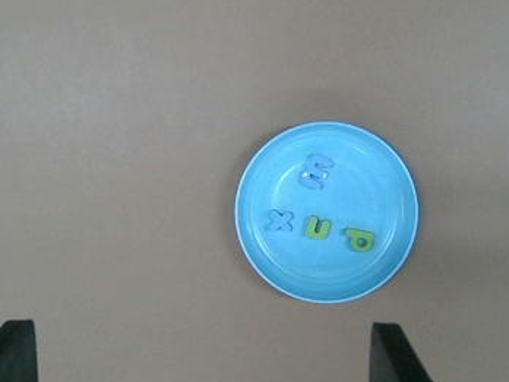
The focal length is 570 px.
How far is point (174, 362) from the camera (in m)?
0.656
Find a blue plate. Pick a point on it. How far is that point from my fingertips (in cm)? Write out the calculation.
Where the fingertips would meet: at (203, 355), depth ≈ 16.4 cm
Blue plate: at (326, 208), depth ≈ 64.3 cm
Forward = object depth - fingertip depth = 64.3 - 16.4 = 47.9 cm
Right of the fingertips ≈ 11.0 cm
Down from the fingertips ≈ 1.4 cm
Distance = √(forward² + right² + down²) = √(47.9² + 11.0² + 1.4²) = 49.2 cm
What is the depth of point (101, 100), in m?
0.658
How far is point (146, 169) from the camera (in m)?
0.656
